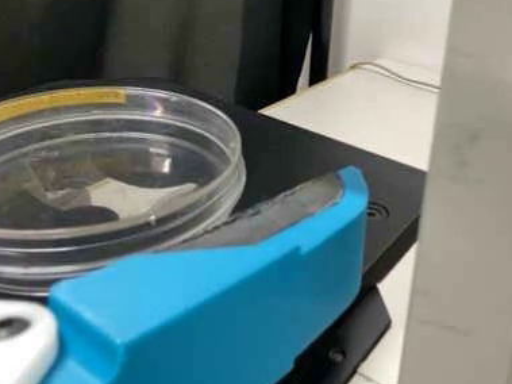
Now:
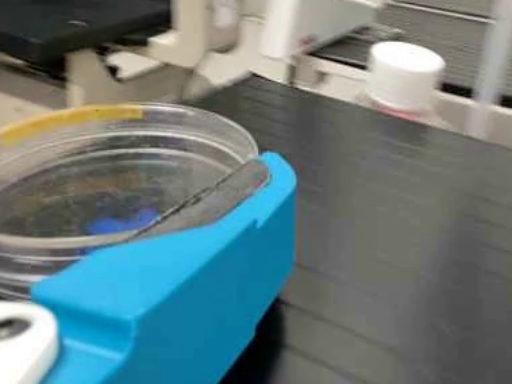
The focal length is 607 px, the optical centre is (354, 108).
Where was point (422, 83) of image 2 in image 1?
out of view
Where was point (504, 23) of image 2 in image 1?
out of view
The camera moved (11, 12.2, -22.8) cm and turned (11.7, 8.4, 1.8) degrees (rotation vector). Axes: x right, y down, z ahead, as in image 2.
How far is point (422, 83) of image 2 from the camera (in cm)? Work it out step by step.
Match in image 1: out of view, so can't triangulate
Depth by eye ≈ 33.1 cm
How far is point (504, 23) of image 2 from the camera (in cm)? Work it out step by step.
Match in image 1: out of view, so can't triangulate
Depth by eye ≈ 34.1 cm
